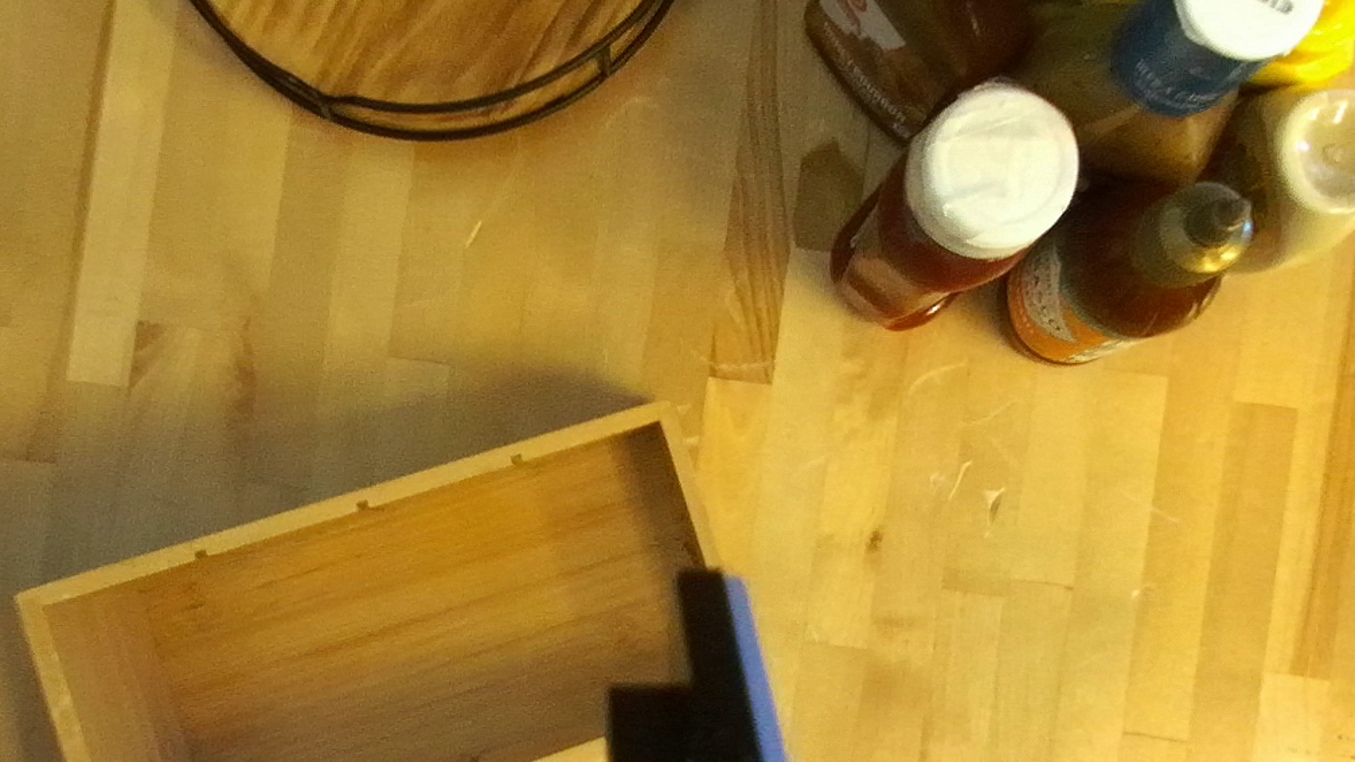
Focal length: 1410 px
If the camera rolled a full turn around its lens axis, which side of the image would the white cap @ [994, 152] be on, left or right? Right
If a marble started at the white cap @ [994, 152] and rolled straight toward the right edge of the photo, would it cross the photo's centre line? No
